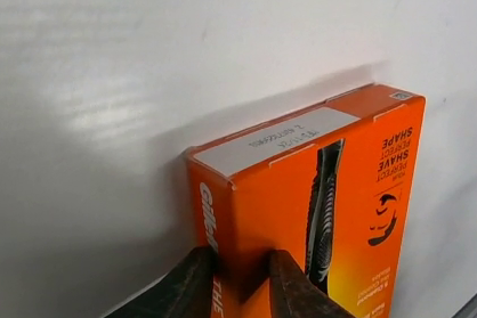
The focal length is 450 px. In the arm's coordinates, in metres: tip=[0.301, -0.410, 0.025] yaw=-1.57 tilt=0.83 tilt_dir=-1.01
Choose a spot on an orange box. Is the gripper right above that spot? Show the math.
Orange box: pixel (312, 182)
Spot straight below the gripper: (240, 255)
Offset right in the picture ≈ 0.019 m
Offset up in the picture ≈ 0.026 m
Picture right, in the arm's axes = (cos(yaw), sin(yaw)) = (cos(-1.57), sin(-1.57)) = (0.001, -1.000)
Picture up, in the arm's axes = (-sin(yaw), cos(yaw)) = (1.000, 0.001)
Move = offset right × picture right + offset up × picture up = 0.019 × (0.001, -1.000) + 0.026 × (1.000, 0.001) = (0.026, -0.019) m
Goal = tip + move = (0.301, -0.410) + (0.026, -0.019) = (0.327, -0.429) m
Distance to move = √(0.026² + (-0.019)²) = 0.032 m
Lined up (within 0.02 m)? 0.032 ≥ 0.02, so no
